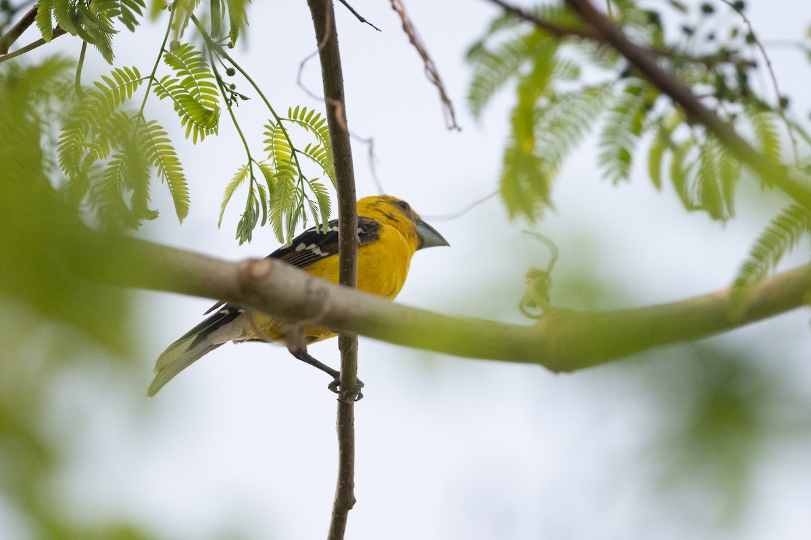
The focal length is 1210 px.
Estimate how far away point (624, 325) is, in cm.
42.1
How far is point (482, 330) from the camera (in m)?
0.448
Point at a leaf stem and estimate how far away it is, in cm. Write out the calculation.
Position in the image: (155, 65)
Endpoints: (141, 119), (174, 11)
Size in the image = sqrt((174 - 141)**2 + (119 - 11)**2) = 113 px
True size ~ 5.5 cm
Depth = focal length * true size / size in the image = 1210 * 5.5 / 113 = 58.9 cm
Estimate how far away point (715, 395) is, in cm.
42.1
